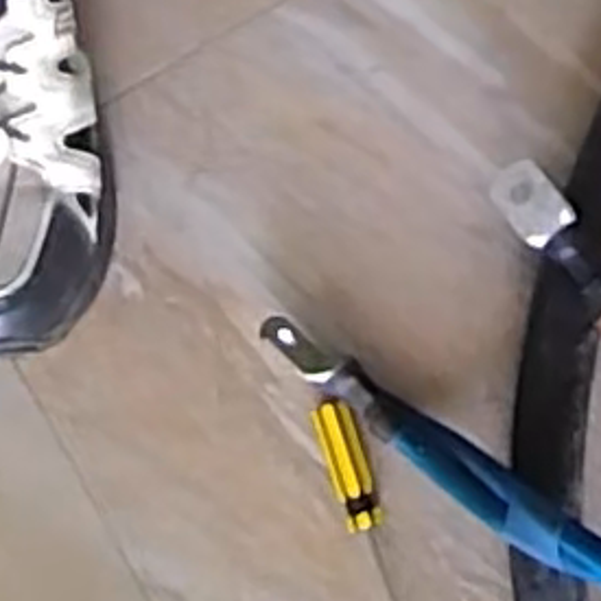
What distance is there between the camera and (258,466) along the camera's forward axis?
0.555 m

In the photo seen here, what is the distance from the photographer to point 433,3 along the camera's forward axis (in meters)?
0.585

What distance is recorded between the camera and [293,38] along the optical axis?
1.936ft

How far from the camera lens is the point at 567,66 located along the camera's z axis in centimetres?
57.1

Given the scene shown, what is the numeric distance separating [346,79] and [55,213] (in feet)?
0.465

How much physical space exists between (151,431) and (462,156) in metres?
0.178

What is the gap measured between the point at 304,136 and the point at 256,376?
0.108m

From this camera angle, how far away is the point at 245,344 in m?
0.565

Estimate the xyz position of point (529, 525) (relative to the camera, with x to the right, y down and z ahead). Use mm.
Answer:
(86, 84, 488)

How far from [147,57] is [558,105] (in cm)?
18.6

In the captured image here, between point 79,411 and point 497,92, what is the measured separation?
227 millimetres

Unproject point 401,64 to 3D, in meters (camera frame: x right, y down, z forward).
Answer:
(0.045, -0.105, 0.580)

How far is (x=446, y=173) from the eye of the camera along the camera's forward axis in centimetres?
56.9

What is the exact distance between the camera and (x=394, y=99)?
0.577 meters

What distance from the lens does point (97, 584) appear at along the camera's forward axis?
21.70 inches

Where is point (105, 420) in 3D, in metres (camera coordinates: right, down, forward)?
(-0.082, 0.051, 0.568)

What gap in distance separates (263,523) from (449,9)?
9.44 inches

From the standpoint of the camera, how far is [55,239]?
53.3cm
